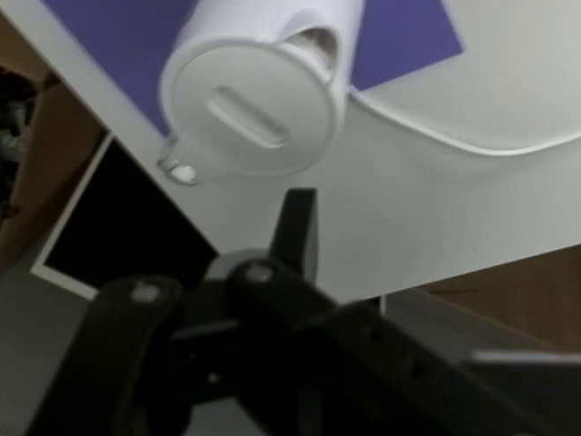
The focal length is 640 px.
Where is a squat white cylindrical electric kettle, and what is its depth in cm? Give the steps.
Pixel: (255, 75)
Endpoints: (177, 41), (349, 72)
Span in the image = sqrt((349 - 177)**2 + (72 - 41)**2) = 175 px
Actual span ~ 11.5 cm
Distance = focal length * actual span / span in the image = 640 * 11.5 / 175 = 42.1 cm
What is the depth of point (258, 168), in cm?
45.4
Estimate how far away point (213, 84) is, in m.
0.409
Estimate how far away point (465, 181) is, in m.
0.702
